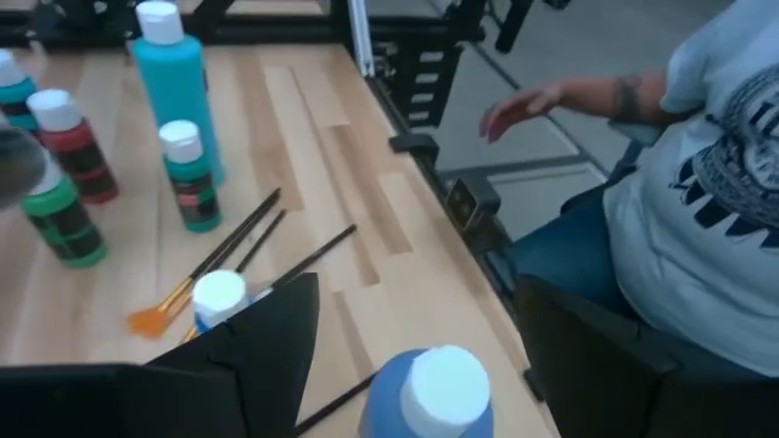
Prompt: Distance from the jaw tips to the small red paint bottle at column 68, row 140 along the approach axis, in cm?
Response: Approx. 22.1 centimetres

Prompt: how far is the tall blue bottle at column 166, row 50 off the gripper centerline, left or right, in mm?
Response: 184 millimetres to the left

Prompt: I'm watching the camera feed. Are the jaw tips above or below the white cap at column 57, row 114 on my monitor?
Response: Below

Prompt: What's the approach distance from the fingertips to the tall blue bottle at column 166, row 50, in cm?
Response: Approx. 23.0 centimetres

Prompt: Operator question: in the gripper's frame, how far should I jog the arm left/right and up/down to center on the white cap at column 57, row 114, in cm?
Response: 26.9 centimetres to the left, 3.1 centimetres up

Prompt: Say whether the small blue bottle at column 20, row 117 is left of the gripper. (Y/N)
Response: Y

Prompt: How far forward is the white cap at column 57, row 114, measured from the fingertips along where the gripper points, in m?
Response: Approx. 0.214 metres

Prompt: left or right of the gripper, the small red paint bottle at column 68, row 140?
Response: Left

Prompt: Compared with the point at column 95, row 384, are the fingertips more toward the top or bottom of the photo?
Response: Top

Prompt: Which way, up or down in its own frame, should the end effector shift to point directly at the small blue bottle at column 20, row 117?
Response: Up

